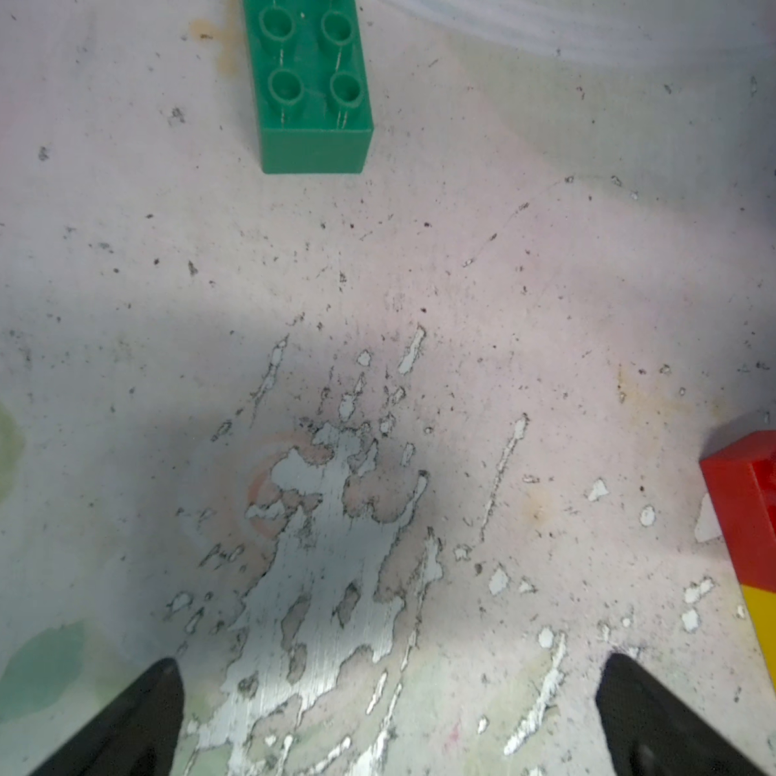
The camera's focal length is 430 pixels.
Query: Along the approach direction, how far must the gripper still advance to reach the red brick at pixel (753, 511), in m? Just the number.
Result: 0.060
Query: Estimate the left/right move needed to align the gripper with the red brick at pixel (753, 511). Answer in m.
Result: 0.127 to the right
